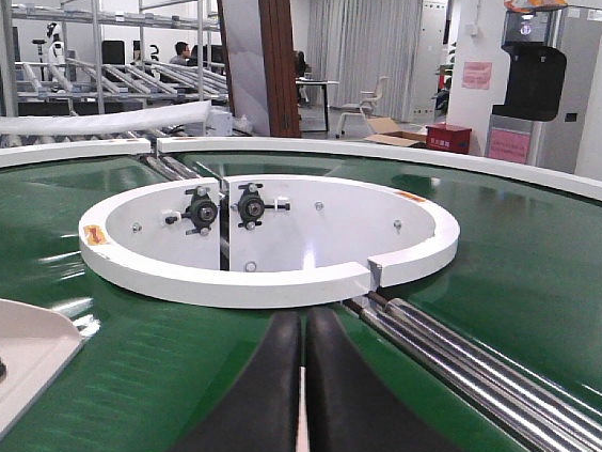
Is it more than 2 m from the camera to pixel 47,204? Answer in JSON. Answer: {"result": false}
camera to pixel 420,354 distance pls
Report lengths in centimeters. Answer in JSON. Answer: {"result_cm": 58.8}
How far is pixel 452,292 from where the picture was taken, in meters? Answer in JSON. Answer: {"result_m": 0.749}
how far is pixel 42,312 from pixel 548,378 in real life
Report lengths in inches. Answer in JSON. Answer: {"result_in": 21.0}
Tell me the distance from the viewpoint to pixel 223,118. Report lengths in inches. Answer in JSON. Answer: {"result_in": 83.3}
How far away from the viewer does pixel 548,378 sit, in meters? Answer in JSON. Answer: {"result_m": 0.555}
